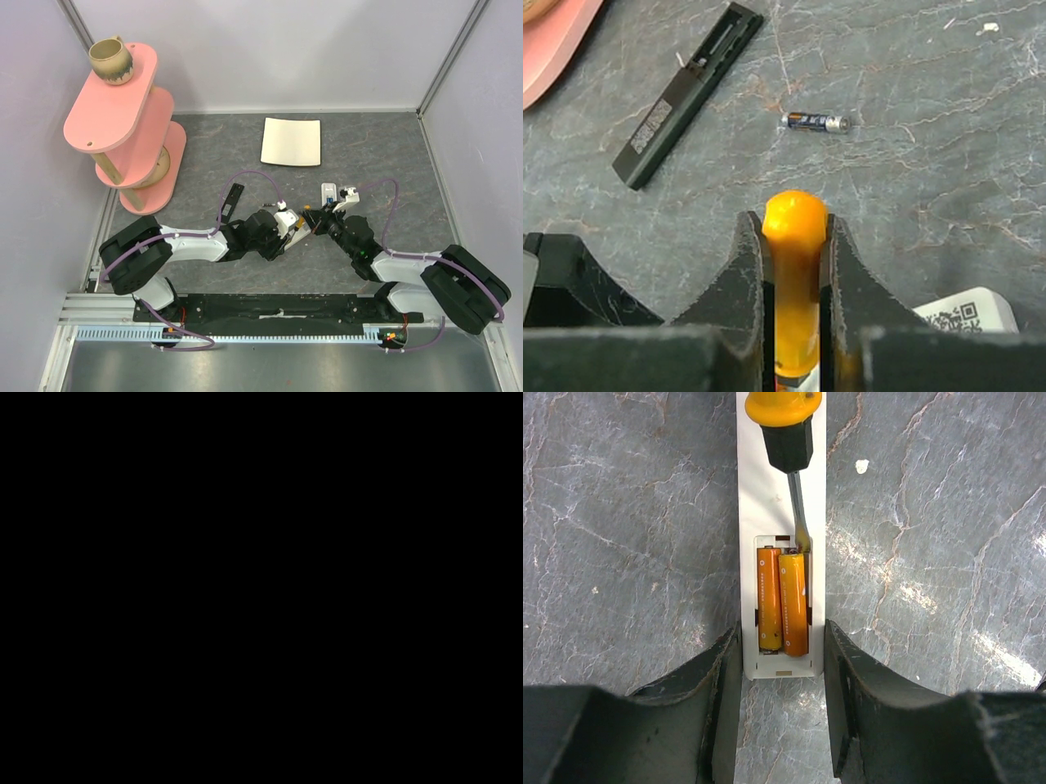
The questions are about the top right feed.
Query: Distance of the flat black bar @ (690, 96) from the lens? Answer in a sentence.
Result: The depth of the flat black bar @ (690, 96) is 0.363 m.
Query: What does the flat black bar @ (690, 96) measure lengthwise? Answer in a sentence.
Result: The maximum extent of the flat black bar @ (690, 96) is roughly 0.148 m.
